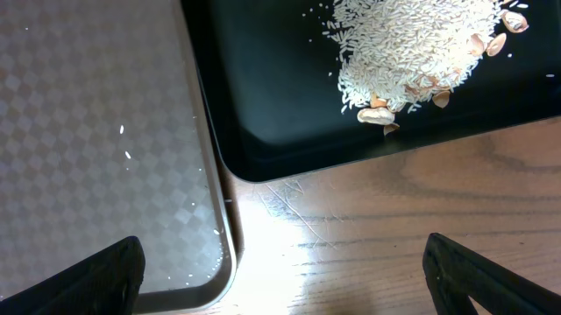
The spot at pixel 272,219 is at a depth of 25 centimeters.
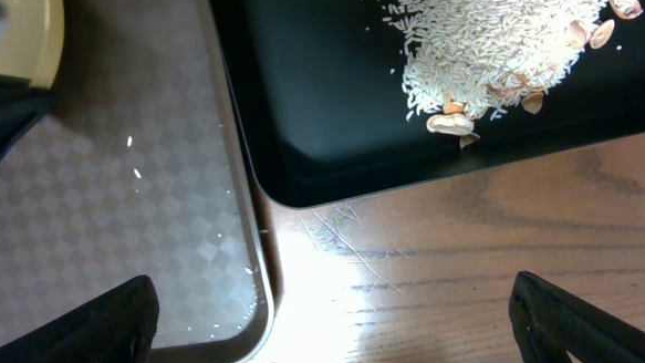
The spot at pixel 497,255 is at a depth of 24 centimeters.
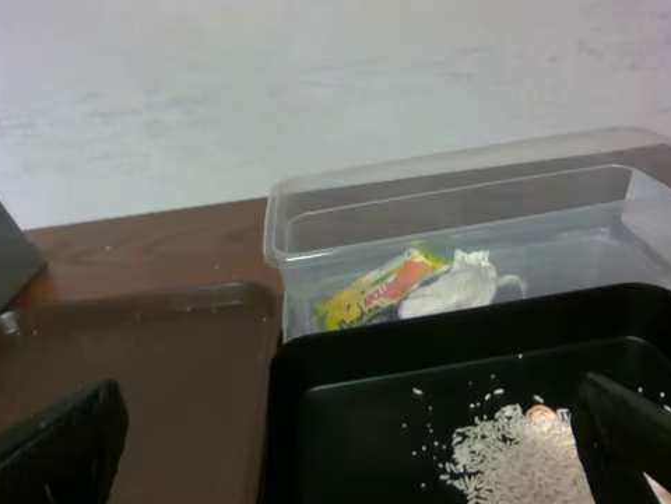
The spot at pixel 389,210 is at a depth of 40 centimeters.
